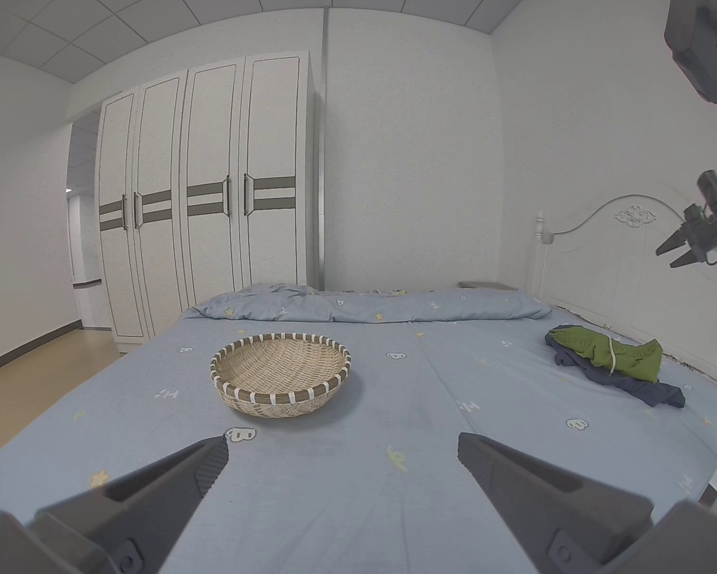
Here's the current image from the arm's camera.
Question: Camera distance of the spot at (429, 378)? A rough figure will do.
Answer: 53 centimeters.

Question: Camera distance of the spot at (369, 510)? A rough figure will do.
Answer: 22 centimeters.

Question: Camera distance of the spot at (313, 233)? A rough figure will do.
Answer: 181 centimeters.

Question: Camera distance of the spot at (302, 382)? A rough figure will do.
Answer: 50 centimeters.

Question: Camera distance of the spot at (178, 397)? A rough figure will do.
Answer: 39 centimeters.

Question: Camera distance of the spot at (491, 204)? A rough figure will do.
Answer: 199 centimeters.

